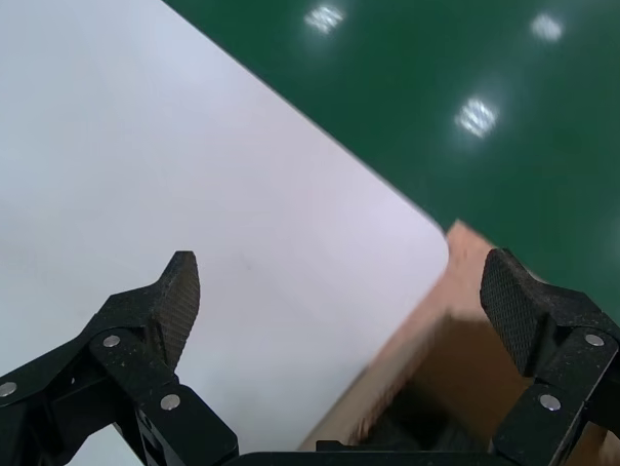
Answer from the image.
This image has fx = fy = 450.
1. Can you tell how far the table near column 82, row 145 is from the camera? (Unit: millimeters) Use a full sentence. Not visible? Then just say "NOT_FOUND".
The table near column 82, row 145 is at a depth of 520 millimetres.
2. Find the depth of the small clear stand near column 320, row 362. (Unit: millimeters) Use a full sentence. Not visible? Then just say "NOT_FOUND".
NOT_FOUND
